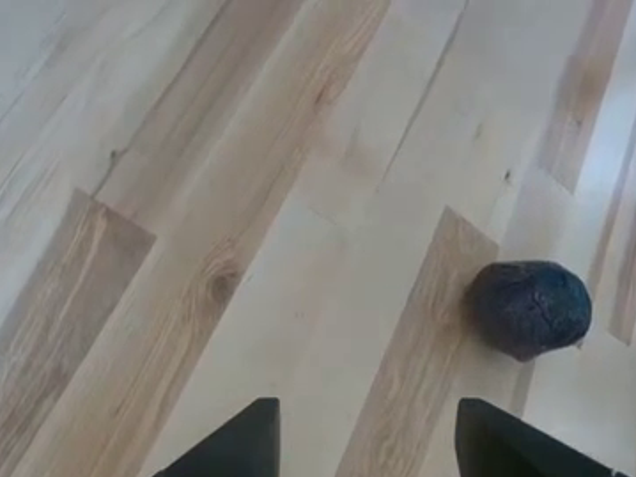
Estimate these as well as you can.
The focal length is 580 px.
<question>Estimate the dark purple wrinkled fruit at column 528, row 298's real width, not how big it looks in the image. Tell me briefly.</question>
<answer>That'd be about 6.2 cm.</answer>
